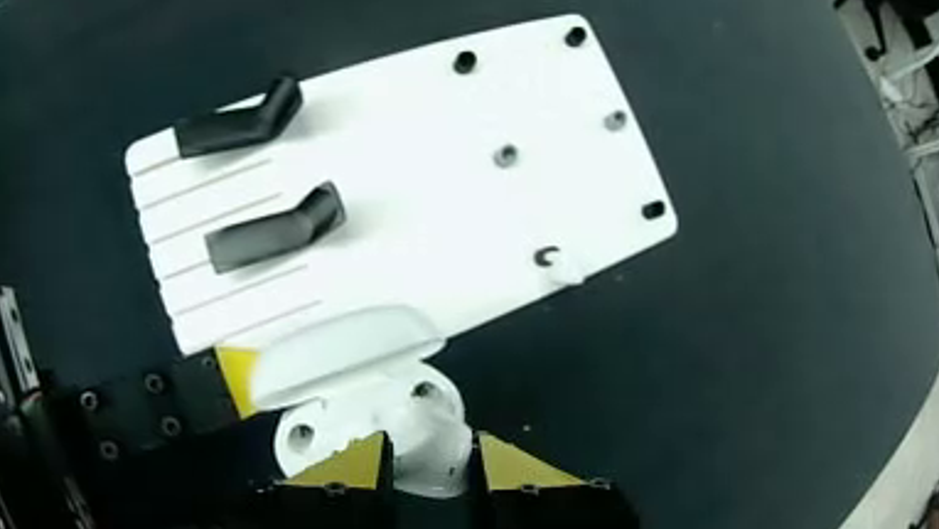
> How much distance separates the camera from the white board located at x=448, y=227 in meters? Answer in a sentence.
The depth is 0.277 m.
> the white board located at x=448, y=227 broader than 0.3 m
(yes/no)
No
